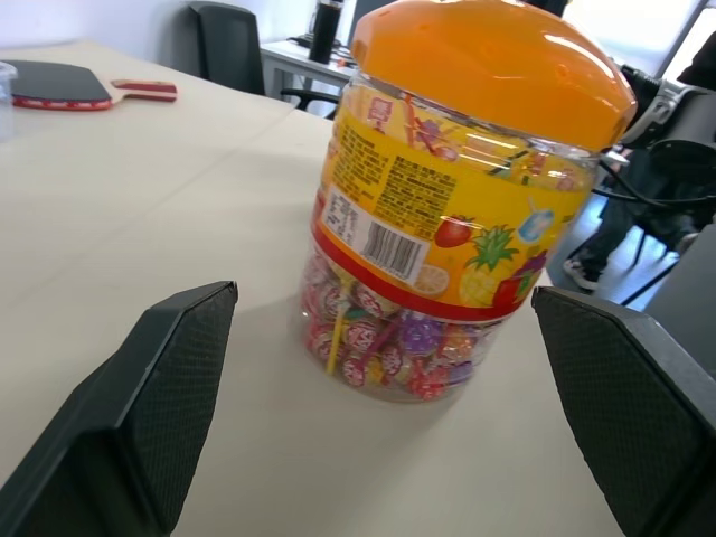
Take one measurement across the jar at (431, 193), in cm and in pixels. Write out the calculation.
Actual span ≈ 11.5 cm
Endpoints: (322, 168), (568, 226)
Apparent span = √((568 - 322)² + (226 - 168)²) = 253 px
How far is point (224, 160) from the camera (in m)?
0.469
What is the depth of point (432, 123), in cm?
16.3
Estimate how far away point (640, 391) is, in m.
0.065
